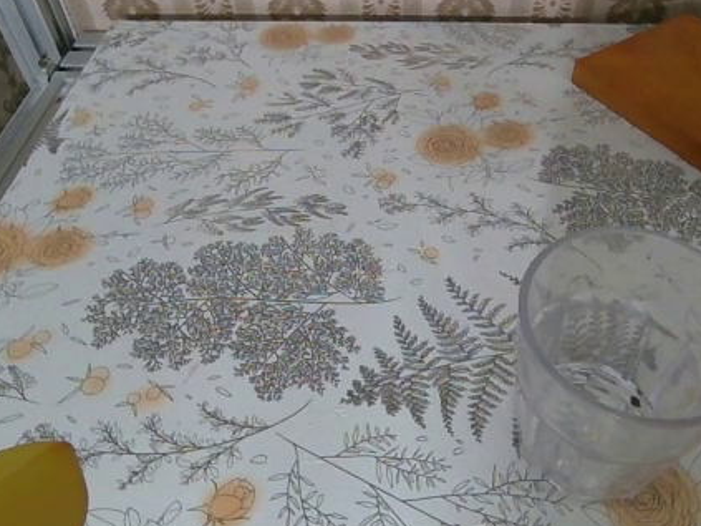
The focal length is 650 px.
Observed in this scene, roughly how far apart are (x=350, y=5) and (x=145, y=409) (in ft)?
1.222

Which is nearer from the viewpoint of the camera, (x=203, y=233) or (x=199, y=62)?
(x=203, y=233)

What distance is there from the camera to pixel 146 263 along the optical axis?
367 mm

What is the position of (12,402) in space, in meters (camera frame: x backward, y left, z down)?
(-0.317, 0.159, 0.065)

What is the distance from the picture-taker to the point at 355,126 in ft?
1.427

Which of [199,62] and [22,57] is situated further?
[22,57]

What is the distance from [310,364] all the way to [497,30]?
1.081 ft

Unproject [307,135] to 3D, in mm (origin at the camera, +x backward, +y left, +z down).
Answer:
(-431, 28, -85)

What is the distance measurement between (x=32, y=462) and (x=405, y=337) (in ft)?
0.809

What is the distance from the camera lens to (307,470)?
0.285m

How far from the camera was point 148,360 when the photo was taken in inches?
12.87

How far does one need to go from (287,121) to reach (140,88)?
12.1cm

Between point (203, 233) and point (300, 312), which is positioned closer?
point (300, 312)

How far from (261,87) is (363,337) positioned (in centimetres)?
23.0

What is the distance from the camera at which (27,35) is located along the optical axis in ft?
1.775

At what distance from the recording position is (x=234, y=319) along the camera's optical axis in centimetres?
33.9

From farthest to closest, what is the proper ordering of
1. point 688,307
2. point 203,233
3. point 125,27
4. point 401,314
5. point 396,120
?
point 125,27
point 396,120
point 203,233
point 401,314
point 688,307

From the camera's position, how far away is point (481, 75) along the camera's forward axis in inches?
18.28

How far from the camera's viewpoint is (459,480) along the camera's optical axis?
277 millimetres

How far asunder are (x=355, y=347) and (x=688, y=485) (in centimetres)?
16.0

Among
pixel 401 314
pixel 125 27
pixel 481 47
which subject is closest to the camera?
pixel 401 314

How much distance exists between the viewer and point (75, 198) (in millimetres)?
406

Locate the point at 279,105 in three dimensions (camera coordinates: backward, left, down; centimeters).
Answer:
(-45.5, 5.0, -11.1)
